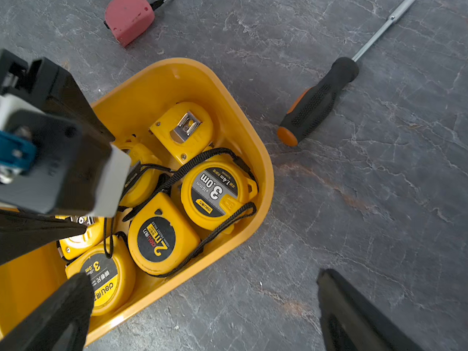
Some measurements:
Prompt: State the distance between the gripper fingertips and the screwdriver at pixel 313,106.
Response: 18.5cm

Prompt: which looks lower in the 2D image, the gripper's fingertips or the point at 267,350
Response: The point at 267,350

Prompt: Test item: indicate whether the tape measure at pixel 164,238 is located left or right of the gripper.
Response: Left

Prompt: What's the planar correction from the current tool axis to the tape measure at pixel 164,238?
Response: 3.5cm left, 7.5cm down

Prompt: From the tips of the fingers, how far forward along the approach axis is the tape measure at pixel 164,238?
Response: 10.1cm

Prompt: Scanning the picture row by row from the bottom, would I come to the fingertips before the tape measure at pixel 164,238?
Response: Yes

